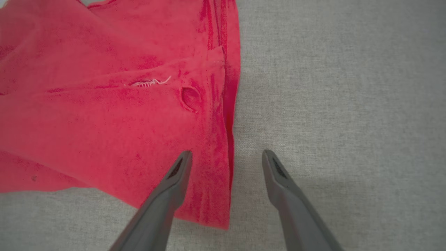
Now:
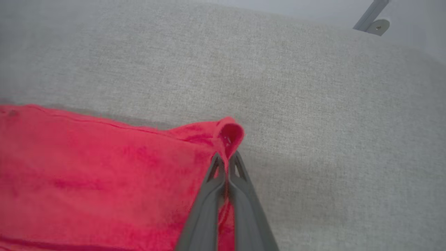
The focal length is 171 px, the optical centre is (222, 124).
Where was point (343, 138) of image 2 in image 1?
[345, 21]
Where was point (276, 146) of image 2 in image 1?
[277, 35]
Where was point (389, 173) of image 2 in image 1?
[399, 45]
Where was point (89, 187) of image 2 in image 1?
[105, 89]
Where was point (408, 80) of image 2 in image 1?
out of view
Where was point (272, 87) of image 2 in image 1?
out of view
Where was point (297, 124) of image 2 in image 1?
[295, 16]
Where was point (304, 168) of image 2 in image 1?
[308, 49]
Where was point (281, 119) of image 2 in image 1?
[278, 14]
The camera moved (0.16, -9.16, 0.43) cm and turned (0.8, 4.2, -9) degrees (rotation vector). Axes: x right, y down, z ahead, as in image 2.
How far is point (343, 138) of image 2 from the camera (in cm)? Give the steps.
Same point in image 1: (345, 21)
Lens distortion: small
With the camera's turn undone = (345, 21) rotated by (-0.8, -4.2, 9) degrees = (339, 48)
Disparity in y = 48 - 138 = -90 px
Pixels from centre = 48 - 124 = -76 px
Depth = (focal length * move down - pixels from centre * move ahead) / disparity = (171 * (-9.16) - (-76) * 0.43) / (-90) = (-1566.36 - (-32.68)) / (-90) = -1533.68 / (-90) = 17.0 cm
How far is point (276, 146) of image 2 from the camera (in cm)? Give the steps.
Same point in image 1: (277, 35)
Lens distortion: small
With the camera's turn undone = (277, 35) rotated by (-0.8, -4.2, 9) degrees = (276, 48)
Disparity in y = 48 - 146 = -98 px
Pixels from centre = 48 - 124 = -76 px
Depth = (focal length * move down - pixels from centre * move ahead) / disparity = (171 * (-9.16) - (-76) * 0.43) / (-98) = (-1566.36 - (-32.68)) / (-98) = -1533.68 / (-98) = 15.6 cm
